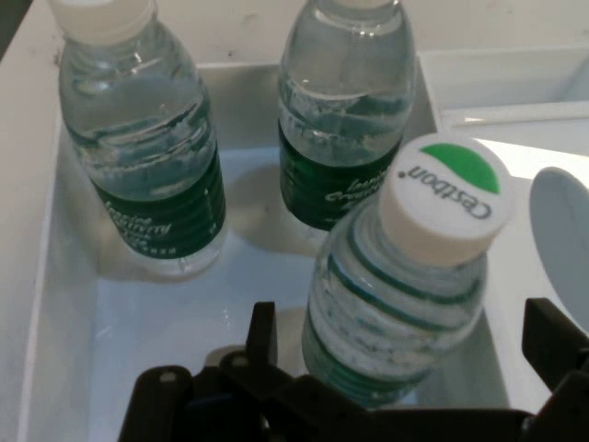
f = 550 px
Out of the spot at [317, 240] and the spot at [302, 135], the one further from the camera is the spot at [317, 240].
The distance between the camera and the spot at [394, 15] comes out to 20.2 centimetres.
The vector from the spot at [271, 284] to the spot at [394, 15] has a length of 17.4 centimetres.
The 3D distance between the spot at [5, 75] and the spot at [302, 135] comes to 27.1 centimetres.
